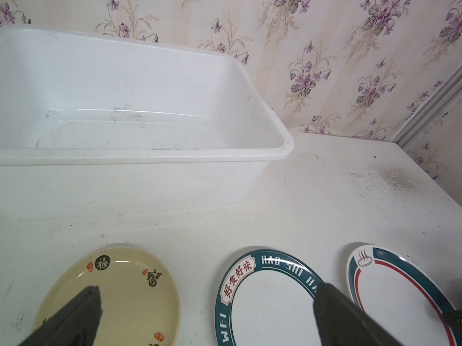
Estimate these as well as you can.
Q1. The distance from the gripper fingertips to the lettered plate at (266, 330) is what, in cm? Tell me briefly.
A1. From the end effector fingertips to the lettered plate at (266, 330) it is 23.8 cm.

